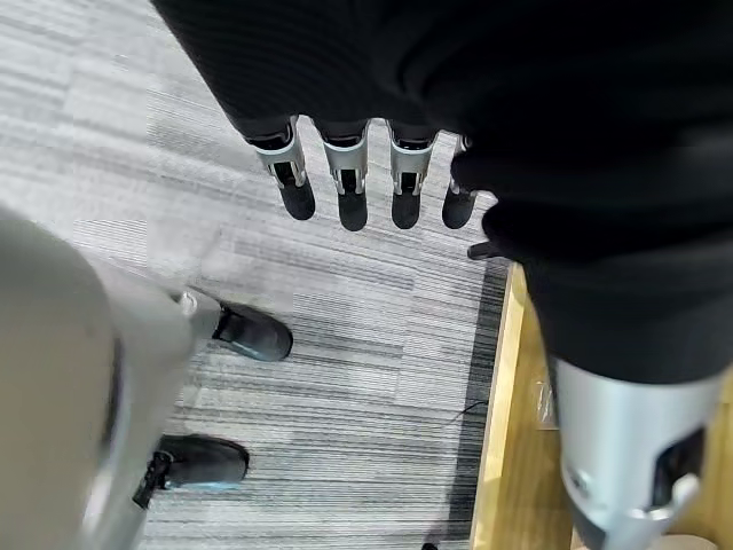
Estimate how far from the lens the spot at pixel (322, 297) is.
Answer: ~549 millimeters.
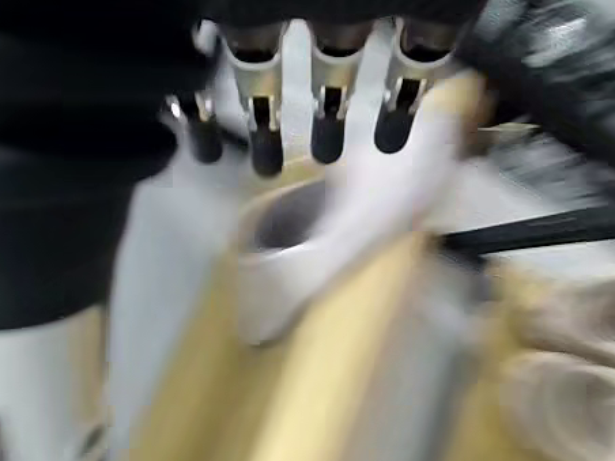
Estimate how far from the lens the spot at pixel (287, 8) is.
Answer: ~70 millimeters.
